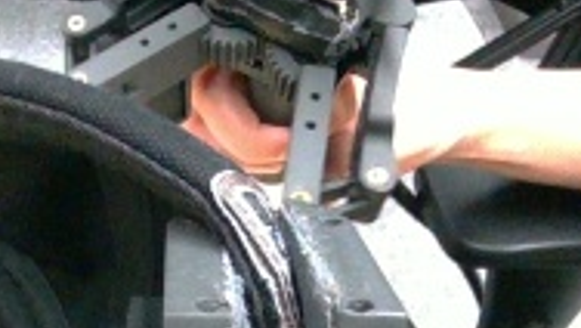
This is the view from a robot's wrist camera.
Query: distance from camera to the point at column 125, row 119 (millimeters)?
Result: 93
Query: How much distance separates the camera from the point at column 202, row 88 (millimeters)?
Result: 253
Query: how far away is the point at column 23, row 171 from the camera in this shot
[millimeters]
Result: 157
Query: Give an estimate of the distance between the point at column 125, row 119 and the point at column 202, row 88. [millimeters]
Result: 161
